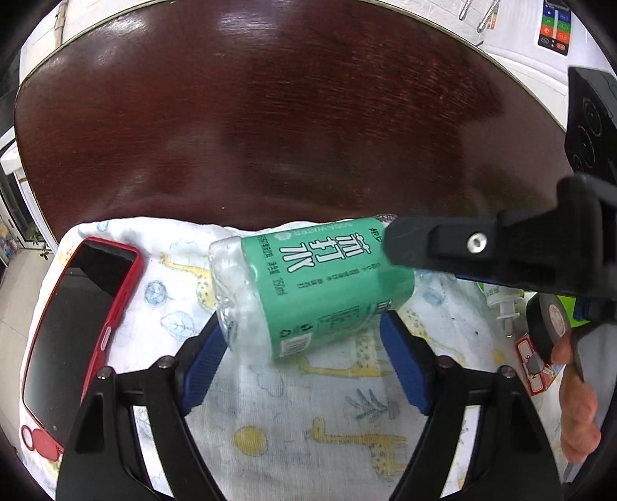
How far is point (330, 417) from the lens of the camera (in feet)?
0.337

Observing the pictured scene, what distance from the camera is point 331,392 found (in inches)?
4.43

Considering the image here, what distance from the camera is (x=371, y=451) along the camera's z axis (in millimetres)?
90

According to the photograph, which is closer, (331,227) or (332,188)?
(331,227)

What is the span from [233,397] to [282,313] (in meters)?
0.061

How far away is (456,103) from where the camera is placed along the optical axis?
0.094 m

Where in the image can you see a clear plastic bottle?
[309,285]

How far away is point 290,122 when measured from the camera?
0.347ft

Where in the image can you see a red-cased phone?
[77,339]

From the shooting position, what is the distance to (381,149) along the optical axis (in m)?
0.119

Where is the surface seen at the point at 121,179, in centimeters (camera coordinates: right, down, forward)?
(-12.3, -4.8, 11.3)

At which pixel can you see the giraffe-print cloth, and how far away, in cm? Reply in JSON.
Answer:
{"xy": [293, 432], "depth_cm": 9.5}

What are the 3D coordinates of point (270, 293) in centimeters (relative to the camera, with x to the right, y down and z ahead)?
(-1.5, 1.6, 9.0)

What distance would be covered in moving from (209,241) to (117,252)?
85 millimetres

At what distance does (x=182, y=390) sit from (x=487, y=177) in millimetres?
214

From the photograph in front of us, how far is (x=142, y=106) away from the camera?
84 millimetres

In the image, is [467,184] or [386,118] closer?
[386,118]

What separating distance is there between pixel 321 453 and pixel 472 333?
140mm

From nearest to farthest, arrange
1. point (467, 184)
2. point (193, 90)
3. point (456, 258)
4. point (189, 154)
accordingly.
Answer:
point (456, 258) < point (193, 90) < point (189, 154) < point (467, 184)

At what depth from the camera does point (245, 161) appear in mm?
120
